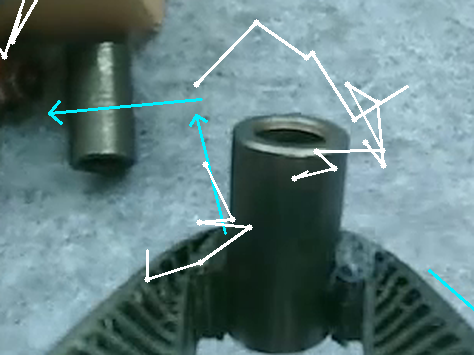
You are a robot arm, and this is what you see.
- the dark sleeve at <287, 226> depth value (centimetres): 10
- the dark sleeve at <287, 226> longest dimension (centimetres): 4
